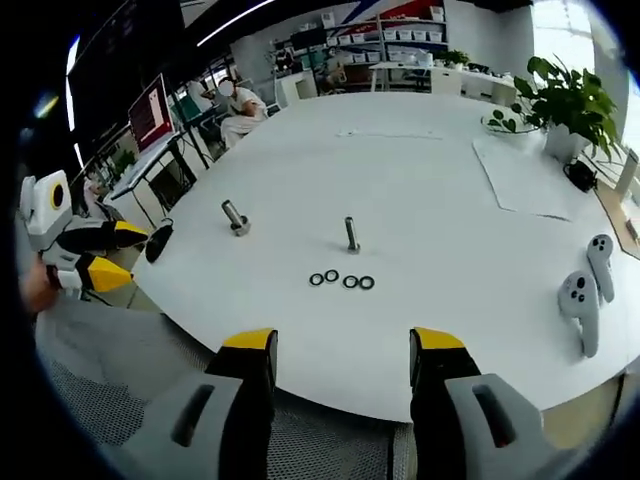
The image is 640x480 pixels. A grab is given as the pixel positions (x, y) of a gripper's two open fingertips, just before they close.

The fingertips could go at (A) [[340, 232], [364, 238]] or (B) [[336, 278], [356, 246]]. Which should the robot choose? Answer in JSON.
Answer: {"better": "A", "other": "misses"}

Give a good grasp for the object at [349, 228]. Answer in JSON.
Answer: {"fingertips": [[343, 249], [359, 222]]}

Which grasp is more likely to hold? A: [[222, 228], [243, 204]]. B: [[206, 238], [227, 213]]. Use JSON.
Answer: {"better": "A", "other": "slips"}

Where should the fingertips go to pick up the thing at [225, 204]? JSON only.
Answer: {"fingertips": [[223, 223], [244, 208]]}

